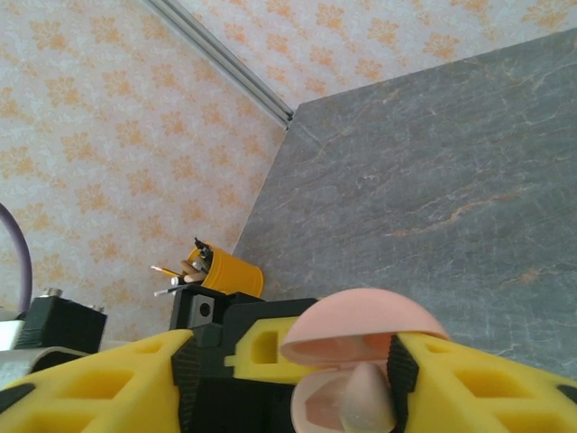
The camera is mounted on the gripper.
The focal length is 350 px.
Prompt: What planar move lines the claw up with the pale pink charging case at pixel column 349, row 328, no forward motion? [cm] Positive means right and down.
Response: 1.4, -0.6

